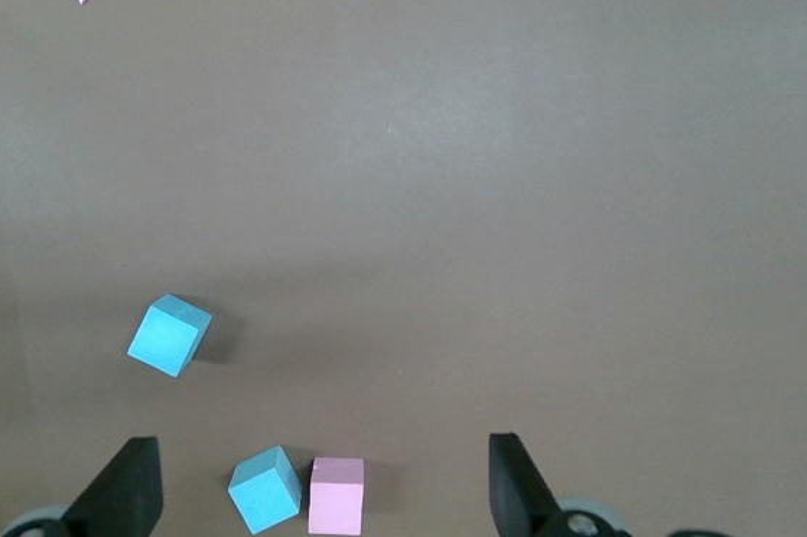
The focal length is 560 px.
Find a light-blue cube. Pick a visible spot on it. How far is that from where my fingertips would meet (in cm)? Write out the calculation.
Where the fingertips would meet: pixel (326, 442), depth ≈ 16.4 cm
Light-blue cube: pixel (168, 337), depth ≈ 59.6 cm
Forward = object depth - fingertip depth = 59.6 - 16.4 = 43.2 cm
Right of the fingertips ≈ -19.8 cm
Down from the fingertips ≈ 4.5 cm
Total distance = √(forward² + right² + down²) = √(43.2² + (-19.8)² + 4.5²) = 47.7 cm
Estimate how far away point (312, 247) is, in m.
0.647
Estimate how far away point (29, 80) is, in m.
0.623
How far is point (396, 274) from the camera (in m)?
0.651
